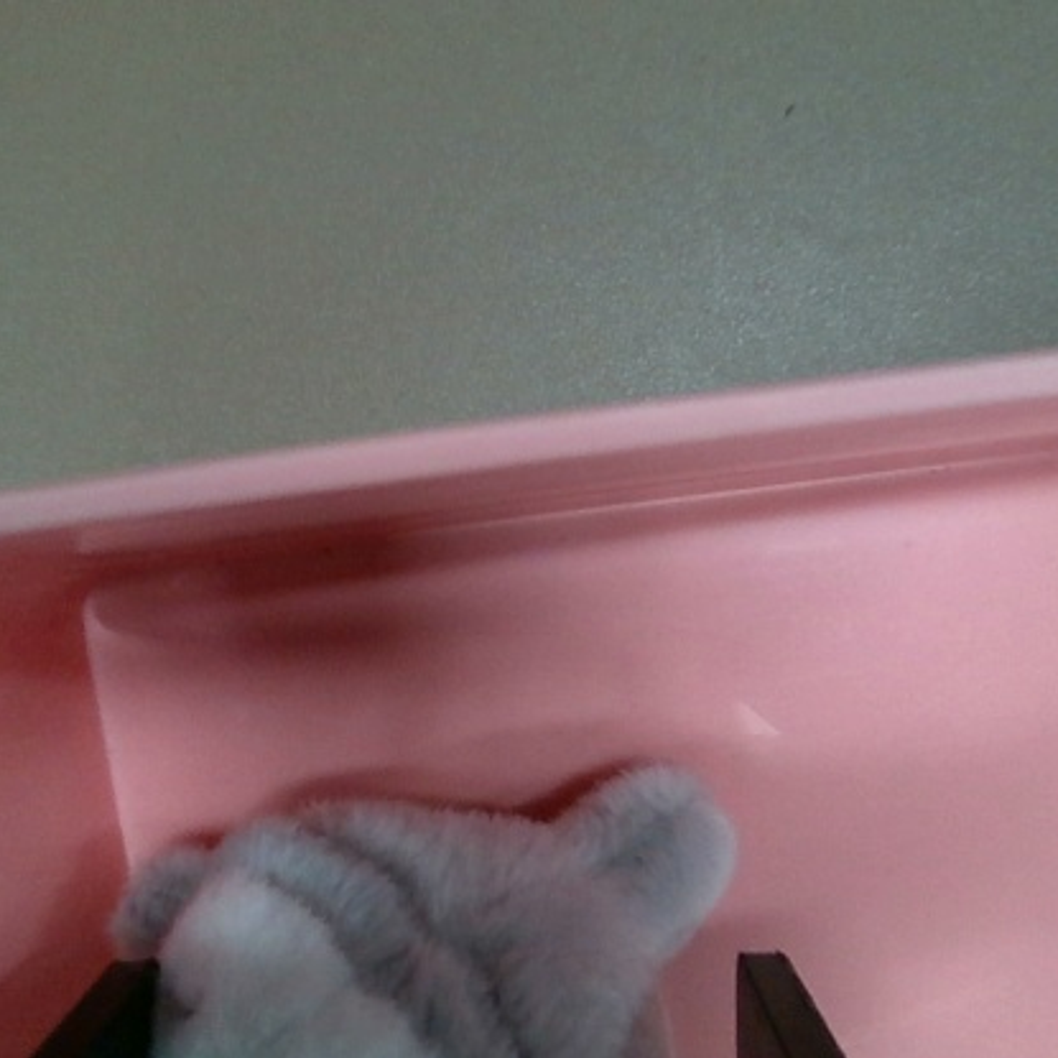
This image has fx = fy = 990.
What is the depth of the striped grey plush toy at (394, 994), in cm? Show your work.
Actual size ≈ 7.6 cm
Edge pixels: (156, 994), (656, 994)
Size in pixels = 656 - 156 = 500 px
Distance = focal length × actual size / size in pixels = 990 × 7.6 / 500 = 15.0 cm
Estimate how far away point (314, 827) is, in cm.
16.9
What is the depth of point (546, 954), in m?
0.153
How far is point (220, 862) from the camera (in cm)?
16.2
